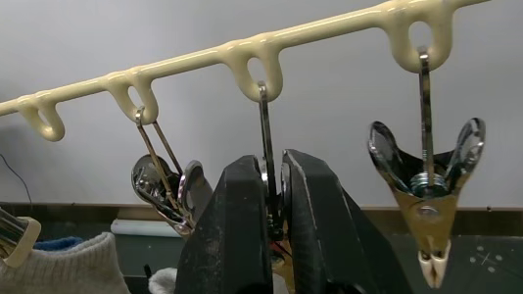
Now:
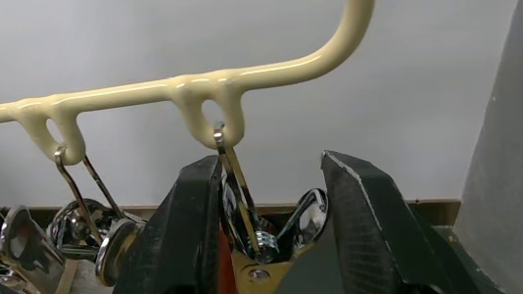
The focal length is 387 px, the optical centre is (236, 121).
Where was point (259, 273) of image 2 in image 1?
moved
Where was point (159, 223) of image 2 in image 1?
on the gripper
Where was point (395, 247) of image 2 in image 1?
on the gripper
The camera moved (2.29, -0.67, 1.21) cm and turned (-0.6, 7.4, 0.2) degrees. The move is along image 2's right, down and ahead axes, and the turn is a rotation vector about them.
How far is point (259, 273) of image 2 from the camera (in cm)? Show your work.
In image 1: it moved, so can't triangulate
Depth by eye ~ 10.9 cm
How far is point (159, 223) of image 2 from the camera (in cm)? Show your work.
In image 1: it moves with the camera, so can't triangulate
Depth by eye ~ 7.1 cm
